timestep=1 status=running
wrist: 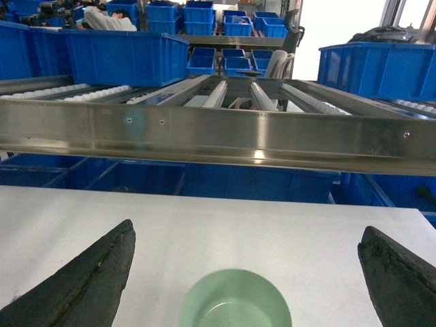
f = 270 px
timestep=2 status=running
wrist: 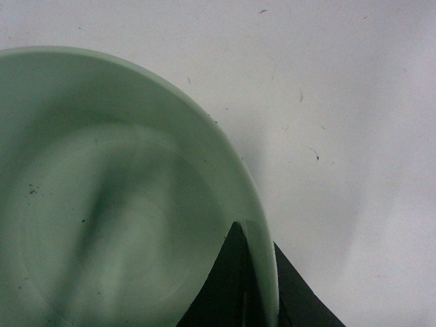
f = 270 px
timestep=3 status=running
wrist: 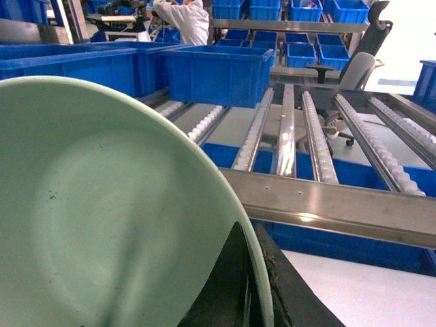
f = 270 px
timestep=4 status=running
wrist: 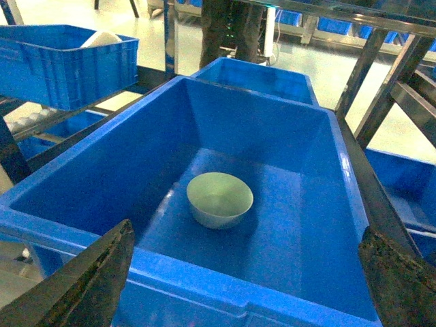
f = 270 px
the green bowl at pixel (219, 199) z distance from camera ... 57 centimeters
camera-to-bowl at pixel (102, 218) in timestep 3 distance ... 12 centimeters
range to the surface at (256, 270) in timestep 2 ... 8 centimeters
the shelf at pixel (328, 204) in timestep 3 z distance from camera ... 48 centimeters
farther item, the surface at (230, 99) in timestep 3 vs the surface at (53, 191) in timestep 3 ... the surface at (230, 99) in timestep 3
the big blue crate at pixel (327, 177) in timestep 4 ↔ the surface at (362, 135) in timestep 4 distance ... 58 centimeters
